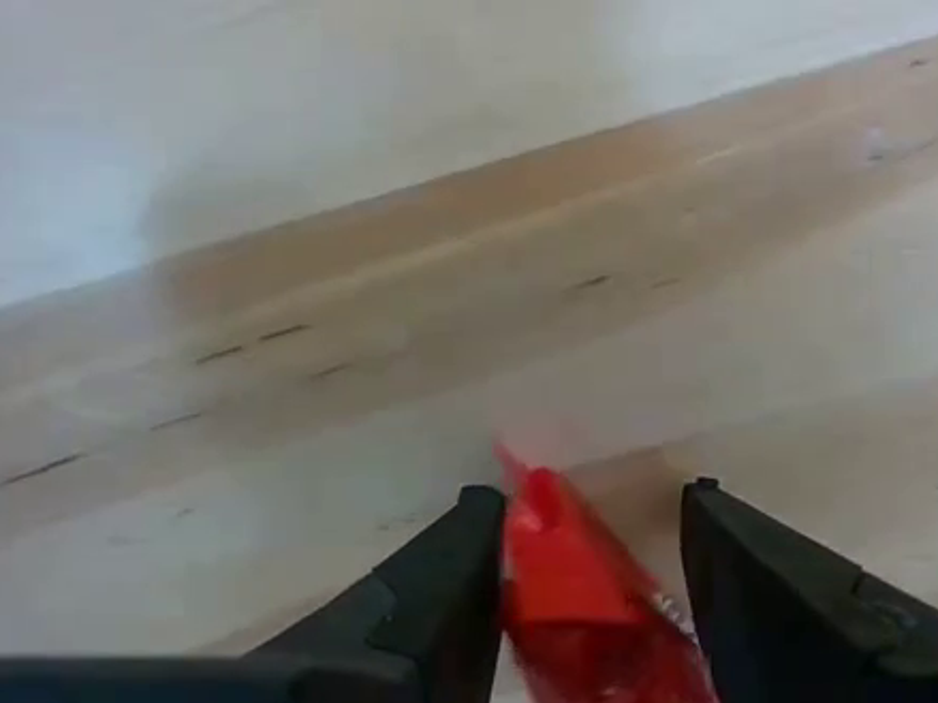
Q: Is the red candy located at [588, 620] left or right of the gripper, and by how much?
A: 0.2 cm to the left
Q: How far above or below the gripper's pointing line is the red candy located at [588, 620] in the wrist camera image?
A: 0.8 cm down
